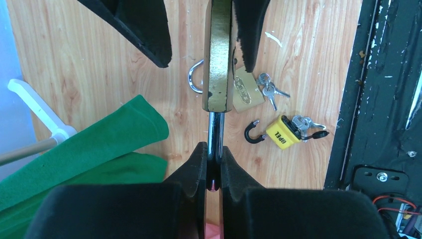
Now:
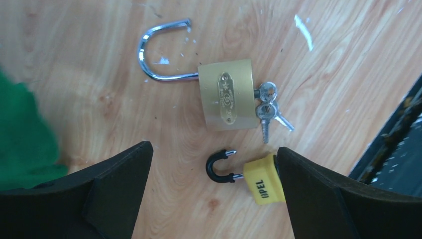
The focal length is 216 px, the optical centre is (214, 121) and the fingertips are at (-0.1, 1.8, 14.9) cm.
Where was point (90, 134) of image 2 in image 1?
[174, 137]
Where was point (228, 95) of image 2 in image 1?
[242, 88]
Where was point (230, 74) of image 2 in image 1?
[238, 76]
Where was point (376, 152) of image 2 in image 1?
[357, 94]
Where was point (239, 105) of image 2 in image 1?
[250, 91]
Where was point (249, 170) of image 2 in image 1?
[268, 128]
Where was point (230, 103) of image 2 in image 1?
[244, 92]
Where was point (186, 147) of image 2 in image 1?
[230, 128]
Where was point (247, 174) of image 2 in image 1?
[268, 131]
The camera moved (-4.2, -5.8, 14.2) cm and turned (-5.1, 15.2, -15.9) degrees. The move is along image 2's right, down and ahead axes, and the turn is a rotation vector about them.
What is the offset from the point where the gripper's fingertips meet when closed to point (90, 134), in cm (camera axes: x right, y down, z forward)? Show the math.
In image 1: (174, 137)
Lens distortion: small
With the camera's turn undone = (174, 137) rotated by (5.1, -15.2, 15.9) degrees = (110, 97)
Disparity in y = 97 − 134 = -37 px
Pixels from centre = 97 − 121 = -24 px
Depth = (focal length × move down − pixels from centre × move ahead) ÷ disparity = (216 × (-5.8) − (-24) × 14.2) ÷ (-37) = (-1252.8 − (-340.8)) ÷ (-37) = -912 ÷ (-37) = 24.6 cm
Right of the camera ≈ -14.3 cm
Down from the camera ≈ 1.4 cm
Offset = (right, down, depth) − fingertips = (-14.3, 1.4, 24.6) − (-0.1, 1.8, 14.9) = (-14.2, -0.4, 9.7) cm
Would the fingertips close on that exact spot? no
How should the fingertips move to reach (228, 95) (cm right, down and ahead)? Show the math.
In image 1: (242, 88)
Lens distortion: small
With the camera's turn undone = (242, 88) rotated by (5.1, -15.2, 15.9) degrees = (196, 69)
Disparity in x = 196 − 228 = -32 px
Pixels from centre = 196 − 214 = -18 px
Depth = (focal length × move right − pixels from centre × move ahead) ÷ disparity = (216 × (-4.2) − (-18) × 14.2) ÷ (-32) = (-907.2 − (-255.6)) ÷ (-32) = -651.6 ÷ (-32) = 20.4 cm
Right of the camera = (x − centre x) × depth ÷ focal length = (228 − 214) × 20.4 ÷ 216 = 1.3 cm
Down from the camera = (y − centre y) × depth ÷ focal length = (95 − 121) × 20.4 ÷ 216 = -2.5 cm
Offset = (right, down, depth) − fingertips = (1.3, -2.5, 20.4) − (-0.1, 1.8, 14.9) = (1.4, -4.3, 5.5) cm
Would the fingertips close on that exact spot? no
